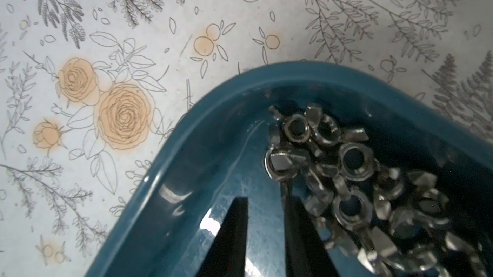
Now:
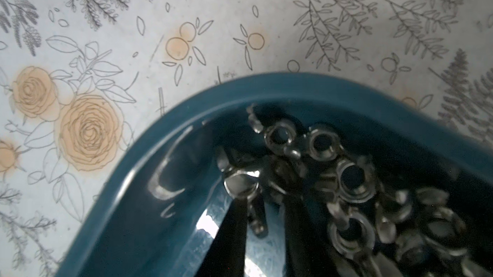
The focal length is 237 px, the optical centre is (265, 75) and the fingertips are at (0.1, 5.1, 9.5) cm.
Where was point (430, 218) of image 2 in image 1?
[419, 198]
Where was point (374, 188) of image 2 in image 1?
[372, 168]
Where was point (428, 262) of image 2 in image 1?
[417, 237]
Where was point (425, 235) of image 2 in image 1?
[415, 209]
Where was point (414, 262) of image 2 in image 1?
[405, 236]
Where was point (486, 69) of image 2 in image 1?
[471, 72]
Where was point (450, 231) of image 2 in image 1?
[436, 207]
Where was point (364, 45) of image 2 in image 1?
[366, 48]
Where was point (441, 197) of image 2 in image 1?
[430, 179]
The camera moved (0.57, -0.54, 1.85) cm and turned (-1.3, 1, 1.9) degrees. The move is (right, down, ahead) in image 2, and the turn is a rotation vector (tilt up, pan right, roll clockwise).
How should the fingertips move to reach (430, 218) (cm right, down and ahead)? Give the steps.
Same point in image 1: (419, 198)
Lens distortion: small
Corrected for the turn = (419, 198) rotated by (1.3, -1, -1.9) degrees = (415, 185)
Disparity in y = 185 - 218 = -33 px
Pixels from centre = 185 - 75 = 110 px
Depth = (focal length × move down - pixels from centre × move ahead) / disparity = (237 × (-0.54) - 110 × 1.85) / (-33) = (-127.98 - 203.5) / (-33) = -331.48 / (-33) = 10.0 cm
Right of the camera ≈ 7.0 cm
Down from the camera ≈ 5.6 cm
Offset = (right, down, depth) - fingertips = (7.0, 5.6, 10.0) - (0.1, 5.1, 9.5) = (6.9, 0.5, 0.5) cm
Between the fingers? no
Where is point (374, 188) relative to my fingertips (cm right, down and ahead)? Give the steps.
Same point in image 1: (372, 168)
Lens distortion: small
Corrected for the turn = (372, 168) rotated by (1.3, -1, -1.9) degrees = (369, 158)
Disparity in y = 158 - 188 = -30 px
Pixels from centre = 158 - 75 = 83 px
Depth = (focal length × move down - pixels from centre × move ahead) / disparity = (237 × (-0.54) - 83 × 1.85) / (-30) = (-127.98 - 153.55) / (-30) = -281.53 / (-30) = 9.4 cm
Right of the camera ≈ 4.3 cm
Down from the camera ≈ 4.2 cm
Offset = (right, down, depth) - fingertips = (4.3, 4.2, 9.4) - (0.1, 5.1, 9.5) = (4.2, -0.9, -0.1) cm
Between the fingers? maybe
